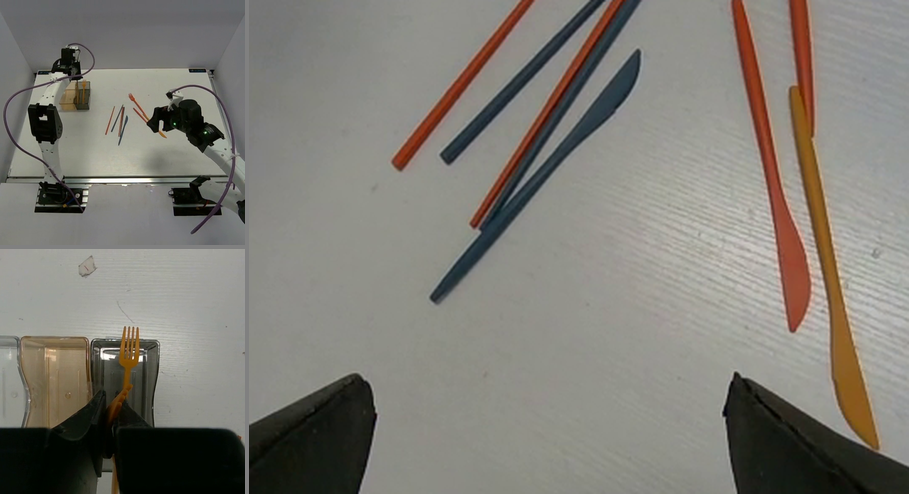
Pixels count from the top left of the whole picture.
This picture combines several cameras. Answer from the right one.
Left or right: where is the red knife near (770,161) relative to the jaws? right
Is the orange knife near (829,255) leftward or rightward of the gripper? right
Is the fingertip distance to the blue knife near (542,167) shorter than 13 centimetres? no
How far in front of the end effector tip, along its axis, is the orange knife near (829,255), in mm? 154
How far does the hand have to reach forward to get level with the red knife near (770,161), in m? 0.202
